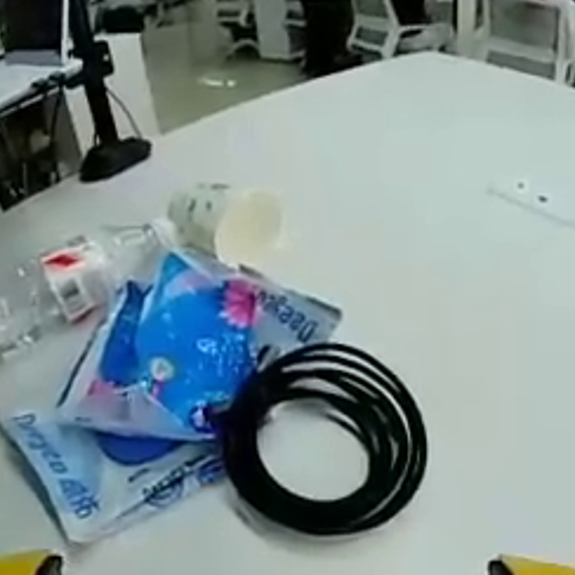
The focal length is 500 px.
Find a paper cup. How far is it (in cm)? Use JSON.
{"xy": [229, 222], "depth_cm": 38.3}
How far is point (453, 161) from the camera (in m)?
0.536
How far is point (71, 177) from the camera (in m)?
0.622
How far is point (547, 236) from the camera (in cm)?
40.9
